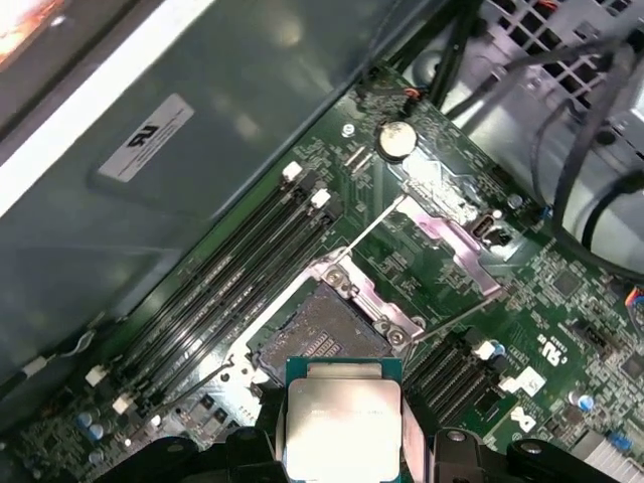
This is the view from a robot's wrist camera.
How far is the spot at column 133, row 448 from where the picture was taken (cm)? 22 centimeters
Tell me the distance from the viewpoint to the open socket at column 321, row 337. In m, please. 0.22 meters
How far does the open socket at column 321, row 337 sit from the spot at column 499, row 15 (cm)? 21 centimeters
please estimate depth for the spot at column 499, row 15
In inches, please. 9 inches
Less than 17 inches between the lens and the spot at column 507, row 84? yes
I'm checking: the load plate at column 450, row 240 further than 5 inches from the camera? yes
